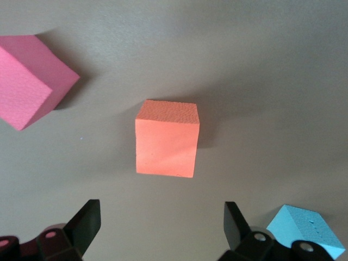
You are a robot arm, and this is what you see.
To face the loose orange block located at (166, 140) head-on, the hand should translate 0.2 centimetres right and 5.1 centimetres up.
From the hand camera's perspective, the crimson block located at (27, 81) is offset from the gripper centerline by 10.5 centimetres up.
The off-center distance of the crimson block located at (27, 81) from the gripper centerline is 12.0 centimetres left.
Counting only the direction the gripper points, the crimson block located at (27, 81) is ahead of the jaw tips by 2.8 centimetres.
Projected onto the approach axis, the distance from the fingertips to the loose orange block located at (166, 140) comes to 4.3 centimetres.
